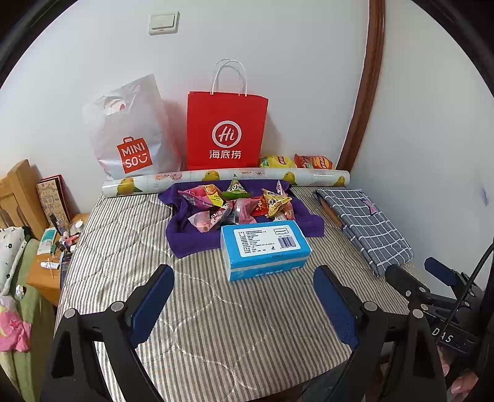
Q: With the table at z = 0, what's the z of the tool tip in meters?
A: The drop is 0.192 metres.
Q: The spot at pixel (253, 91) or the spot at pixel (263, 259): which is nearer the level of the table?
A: It's the spot at pixel (263, 259).
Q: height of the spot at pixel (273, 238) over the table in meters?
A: Its height is 0.060 metres.
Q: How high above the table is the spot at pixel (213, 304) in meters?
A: Its height is 0.000 metres.
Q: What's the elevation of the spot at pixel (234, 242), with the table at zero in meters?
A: Its height is 0.059 metres.
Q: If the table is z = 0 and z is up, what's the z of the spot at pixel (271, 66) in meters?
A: Its height is 0.390 metres.
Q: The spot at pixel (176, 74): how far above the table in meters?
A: Its height is 0.336 metres.
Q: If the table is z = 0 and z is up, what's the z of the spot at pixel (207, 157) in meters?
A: It's 0.081 metres up.
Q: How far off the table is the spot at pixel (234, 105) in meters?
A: It's 0.244 metres up.
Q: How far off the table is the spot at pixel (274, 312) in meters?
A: It's 0.000 metres up.
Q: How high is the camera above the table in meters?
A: The camera is at 0.300 metres.
